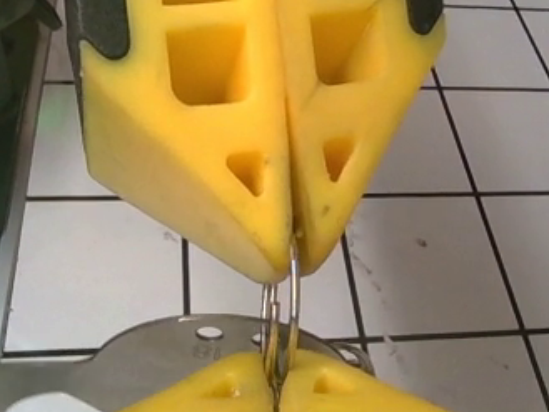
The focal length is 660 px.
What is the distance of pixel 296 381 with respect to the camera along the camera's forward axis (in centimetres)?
8.2

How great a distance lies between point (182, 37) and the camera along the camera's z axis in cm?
8.3

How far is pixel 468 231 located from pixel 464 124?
9.5cm

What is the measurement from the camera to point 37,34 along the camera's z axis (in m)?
0.478

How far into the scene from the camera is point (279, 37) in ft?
0.279

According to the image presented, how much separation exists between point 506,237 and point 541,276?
0.032 m

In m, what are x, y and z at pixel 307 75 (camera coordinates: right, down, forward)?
(0.004, -0.017, 0.086)

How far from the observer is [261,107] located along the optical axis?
84 millimetres

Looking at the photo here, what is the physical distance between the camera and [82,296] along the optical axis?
0.378 metres

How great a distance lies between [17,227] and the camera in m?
0.398

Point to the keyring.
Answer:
(282,299)

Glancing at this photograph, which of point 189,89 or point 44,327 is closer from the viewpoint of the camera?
point 189,89

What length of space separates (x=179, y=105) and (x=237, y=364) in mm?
34

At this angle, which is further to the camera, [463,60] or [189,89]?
[463,60]

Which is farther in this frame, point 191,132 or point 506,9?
point 506,9

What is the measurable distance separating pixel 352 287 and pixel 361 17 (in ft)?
1.071

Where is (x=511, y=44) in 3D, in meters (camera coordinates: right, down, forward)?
(0.202, -0.138, 0.554)

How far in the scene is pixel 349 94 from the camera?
8.8 centimetres
